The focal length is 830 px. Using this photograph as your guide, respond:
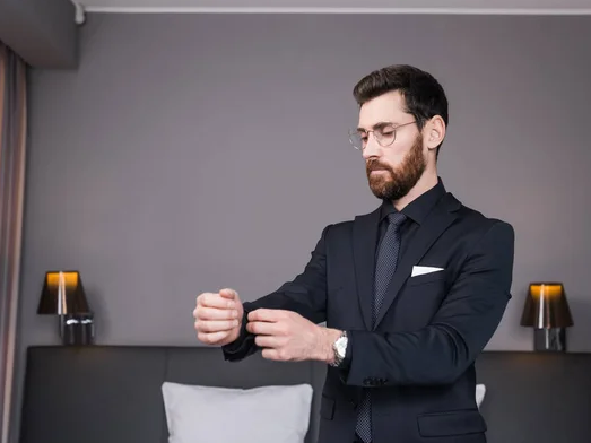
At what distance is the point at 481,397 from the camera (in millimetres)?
3640

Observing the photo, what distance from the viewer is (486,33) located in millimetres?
4140

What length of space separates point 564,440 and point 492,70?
179cm

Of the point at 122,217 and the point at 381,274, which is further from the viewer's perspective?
the point at 122,217

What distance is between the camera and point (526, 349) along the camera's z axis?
400cm

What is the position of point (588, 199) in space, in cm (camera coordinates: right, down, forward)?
(143, -11, 405)

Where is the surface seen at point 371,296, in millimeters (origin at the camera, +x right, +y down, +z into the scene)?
(161, 159, 1764)

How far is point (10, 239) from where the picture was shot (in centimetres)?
394

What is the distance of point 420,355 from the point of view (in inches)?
60.0

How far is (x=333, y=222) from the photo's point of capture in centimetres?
404

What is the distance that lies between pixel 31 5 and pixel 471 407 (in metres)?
2.60

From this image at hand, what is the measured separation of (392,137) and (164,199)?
2.48 meters

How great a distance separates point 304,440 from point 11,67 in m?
2.20

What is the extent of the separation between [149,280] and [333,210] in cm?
97

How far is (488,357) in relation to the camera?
379cm

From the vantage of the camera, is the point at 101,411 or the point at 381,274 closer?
the point at 381,274

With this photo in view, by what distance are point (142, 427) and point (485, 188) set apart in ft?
6.48

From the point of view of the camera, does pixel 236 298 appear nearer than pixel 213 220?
Yes

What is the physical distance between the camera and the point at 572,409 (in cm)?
371

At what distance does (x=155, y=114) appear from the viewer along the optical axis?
4152mm

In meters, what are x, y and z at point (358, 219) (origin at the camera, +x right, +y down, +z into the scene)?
(0.15, 0.00, 1.95)
